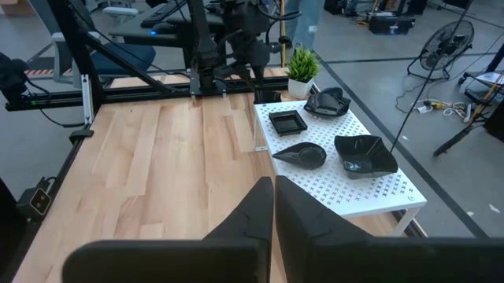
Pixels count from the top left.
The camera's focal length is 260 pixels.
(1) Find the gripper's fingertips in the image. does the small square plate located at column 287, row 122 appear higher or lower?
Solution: Higher.
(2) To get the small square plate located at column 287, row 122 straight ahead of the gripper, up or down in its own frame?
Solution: Down.
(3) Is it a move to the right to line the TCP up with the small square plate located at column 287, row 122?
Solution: Yes
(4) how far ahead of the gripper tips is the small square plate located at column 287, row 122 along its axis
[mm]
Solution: 422 mm forward.
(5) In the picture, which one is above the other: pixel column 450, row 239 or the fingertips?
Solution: The fingertips.
